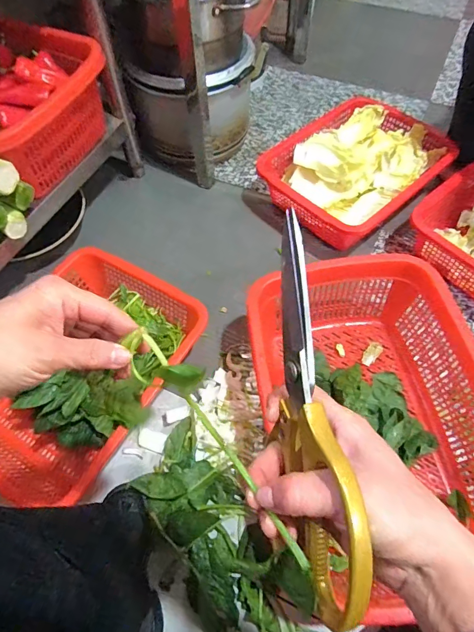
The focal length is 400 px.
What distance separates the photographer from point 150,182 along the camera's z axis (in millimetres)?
1139

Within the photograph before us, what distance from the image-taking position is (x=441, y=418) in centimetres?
73.7

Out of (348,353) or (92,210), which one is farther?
(92,210)

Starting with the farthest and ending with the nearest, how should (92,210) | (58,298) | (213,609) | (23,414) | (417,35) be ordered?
(417,35)
(92,210)
(23,414)
(213,609)
(58,298)

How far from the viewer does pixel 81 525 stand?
0.502m

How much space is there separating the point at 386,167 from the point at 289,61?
2.357ft

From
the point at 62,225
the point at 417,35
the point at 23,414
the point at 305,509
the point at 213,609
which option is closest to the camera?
the point at 305,509

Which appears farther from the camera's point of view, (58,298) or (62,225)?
(62,225)

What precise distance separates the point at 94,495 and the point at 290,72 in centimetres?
138.2

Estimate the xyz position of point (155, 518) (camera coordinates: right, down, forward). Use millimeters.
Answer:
(-134, 334, 657)

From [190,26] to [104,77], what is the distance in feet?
0.713

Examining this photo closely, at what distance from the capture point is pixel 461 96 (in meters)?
0.891

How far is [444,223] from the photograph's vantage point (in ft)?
3.158

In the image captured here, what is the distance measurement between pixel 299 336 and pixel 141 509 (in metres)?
0.553

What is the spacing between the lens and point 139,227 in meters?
1.168

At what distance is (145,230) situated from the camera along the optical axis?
3.852 ft

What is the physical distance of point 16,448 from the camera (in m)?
0.724

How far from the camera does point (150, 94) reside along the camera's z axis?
923 mm

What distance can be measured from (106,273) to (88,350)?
61.9 cm

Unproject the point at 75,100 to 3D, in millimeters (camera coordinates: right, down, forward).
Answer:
(-309, -411, 759)

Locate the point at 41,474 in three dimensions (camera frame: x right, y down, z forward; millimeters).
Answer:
(-340, 275, 693)

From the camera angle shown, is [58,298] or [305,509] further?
[58,298]

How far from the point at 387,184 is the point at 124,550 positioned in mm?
905
